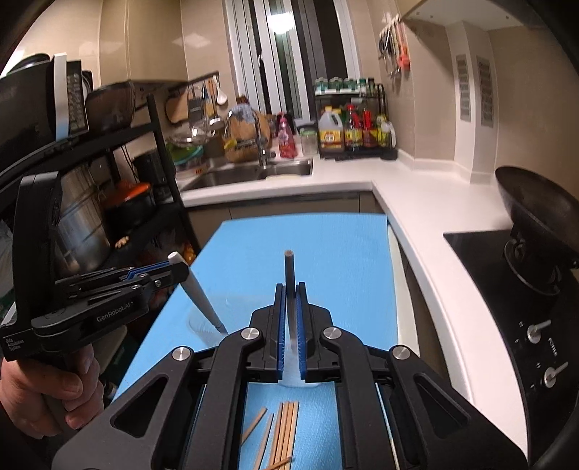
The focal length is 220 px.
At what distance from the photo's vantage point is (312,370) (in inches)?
2.50

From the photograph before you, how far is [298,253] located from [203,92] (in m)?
1.263

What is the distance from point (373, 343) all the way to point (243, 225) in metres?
0.541

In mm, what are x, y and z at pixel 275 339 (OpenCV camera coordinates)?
(-5, 39, 78)

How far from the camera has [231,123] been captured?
1.016 meters

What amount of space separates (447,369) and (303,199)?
2.422 feet

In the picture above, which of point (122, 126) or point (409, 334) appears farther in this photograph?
point (122, 126)

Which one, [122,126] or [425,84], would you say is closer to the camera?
[122,126]

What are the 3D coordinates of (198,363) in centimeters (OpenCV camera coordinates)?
(-3.3, 4.6, 6.6)

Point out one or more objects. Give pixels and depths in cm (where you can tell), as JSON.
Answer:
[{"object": "single wooden chopstick", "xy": [289, 275]}, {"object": "fork", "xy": [197, 293], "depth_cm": 20.2}, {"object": "stove", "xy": [514, 289]}]

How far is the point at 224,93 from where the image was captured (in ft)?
3.732

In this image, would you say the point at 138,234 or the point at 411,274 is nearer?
the point at 411,274

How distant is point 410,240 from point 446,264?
0.342ft

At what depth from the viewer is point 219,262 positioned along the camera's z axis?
569 millimetres

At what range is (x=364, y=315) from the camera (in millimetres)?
366

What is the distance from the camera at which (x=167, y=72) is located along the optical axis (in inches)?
34.05

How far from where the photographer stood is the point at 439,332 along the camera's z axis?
0.273m

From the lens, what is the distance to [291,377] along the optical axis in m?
0.271
